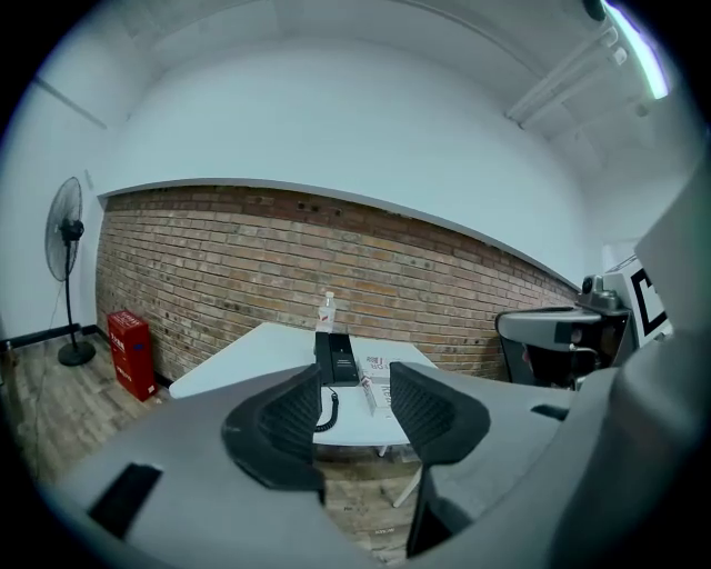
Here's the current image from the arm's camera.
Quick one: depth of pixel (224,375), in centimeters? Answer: Somewhere near 34.3 centimeters.
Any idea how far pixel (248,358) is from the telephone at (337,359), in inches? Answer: Around 11.3 inches.
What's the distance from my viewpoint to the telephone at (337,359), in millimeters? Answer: Roughly 476 millimeters.
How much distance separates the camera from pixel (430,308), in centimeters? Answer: The camera is 90.7 centimeters from pixel (430,308).
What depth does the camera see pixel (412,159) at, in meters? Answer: Roughly 0.711 meters from the viewpoint.
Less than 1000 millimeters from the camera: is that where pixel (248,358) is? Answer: Yes
